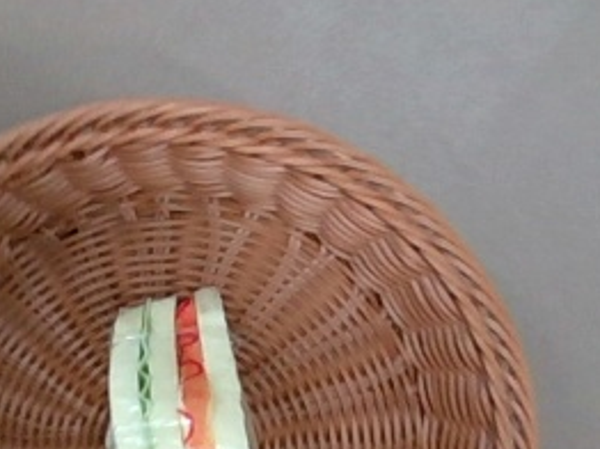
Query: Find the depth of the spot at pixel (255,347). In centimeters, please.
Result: 38.3 cm
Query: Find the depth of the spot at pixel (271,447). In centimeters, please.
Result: 39.2 cm
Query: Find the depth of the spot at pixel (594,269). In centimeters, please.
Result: 39.7 cm
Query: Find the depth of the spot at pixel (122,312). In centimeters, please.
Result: 36.9 cm
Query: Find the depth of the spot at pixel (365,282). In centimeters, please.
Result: 38.3 cm
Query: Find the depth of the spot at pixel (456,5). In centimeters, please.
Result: 37.7 cm
